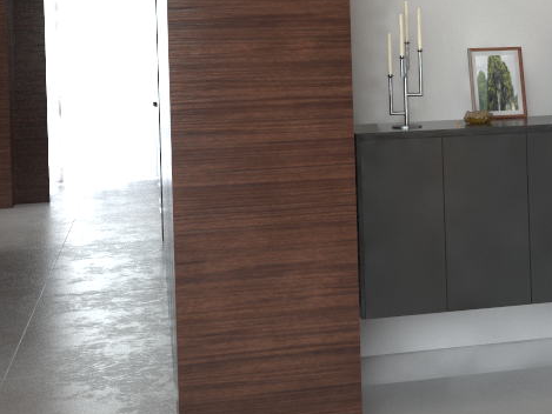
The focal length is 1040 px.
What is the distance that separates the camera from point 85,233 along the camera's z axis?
23.8 feet

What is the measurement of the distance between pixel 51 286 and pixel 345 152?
2868mm

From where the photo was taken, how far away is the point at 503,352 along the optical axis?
3820 millimetres

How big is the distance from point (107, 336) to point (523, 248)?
6.53 feet

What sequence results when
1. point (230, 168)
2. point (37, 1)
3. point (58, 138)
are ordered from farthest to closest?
1. point (58, 138)
2. point (37, 1)
3. point (230, 168)

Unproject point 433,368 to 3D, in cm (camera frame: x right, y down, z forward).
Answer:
(56, 57, 379)

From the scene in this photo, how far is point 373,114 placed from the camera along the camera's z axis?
3.65 meters

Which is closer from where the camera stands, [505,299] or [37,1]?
[505,299]

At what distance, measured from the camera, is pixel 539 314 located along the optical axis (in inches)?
151

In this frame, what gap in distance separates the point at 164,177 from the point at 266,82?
1.89m

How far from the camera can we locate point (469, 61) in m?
3.64

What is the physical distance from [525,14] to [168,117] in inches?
53.0

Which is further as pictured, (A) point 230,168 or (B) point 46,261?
(B) point 46,261

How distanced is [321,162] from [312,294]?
403 millimetres

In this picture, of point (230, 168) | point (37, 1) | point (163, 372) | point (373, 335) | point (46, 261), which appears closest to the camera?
point (230, 168)

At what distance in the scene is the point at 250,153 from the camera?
3177 millimetres

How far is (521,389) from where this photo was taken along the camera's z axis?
3618 mm

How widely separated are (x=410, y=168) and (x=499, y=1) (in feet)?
2.66

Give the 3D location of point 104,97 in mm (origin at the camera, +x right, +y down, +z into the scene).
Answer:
(-1621, -1048, 10043)

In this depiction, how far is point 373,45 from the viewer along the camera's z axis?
3615 millimetres

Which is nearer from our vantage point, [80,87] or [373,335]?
[373,335]

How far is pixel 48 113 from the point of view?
887 centimetres

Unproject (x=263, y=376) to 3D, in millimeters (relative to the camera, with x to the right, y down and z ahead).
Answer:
(-33, 505, 3279)
